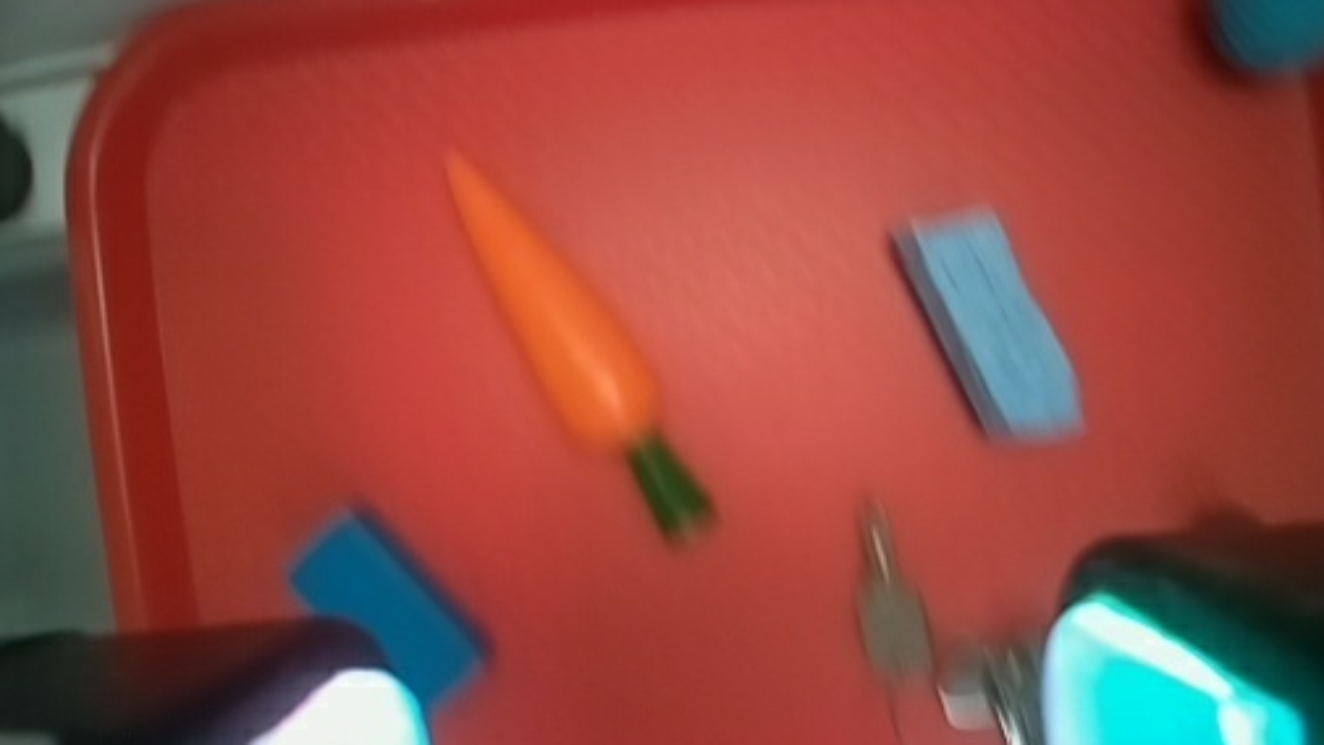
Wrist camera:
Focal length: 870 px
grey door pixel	Not visible.
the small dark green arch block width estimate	No small dark green arch block in this image.
